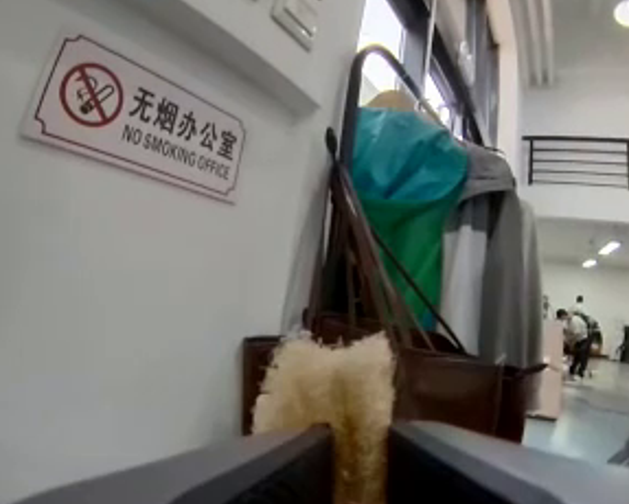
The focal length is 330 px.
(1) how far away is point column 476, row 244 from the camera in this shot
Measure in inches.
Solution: 22.3 inches
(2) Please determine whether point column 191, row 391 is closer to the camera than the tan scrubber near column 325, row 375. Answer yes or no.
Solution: no
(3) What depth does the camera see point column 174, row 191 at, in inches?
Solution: 14.5 inches
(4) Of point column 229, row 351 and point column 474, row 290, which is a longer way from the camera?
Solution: point column 474, row 290
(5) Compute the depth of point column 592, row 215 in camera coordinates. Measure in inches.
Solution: 135.8 inches
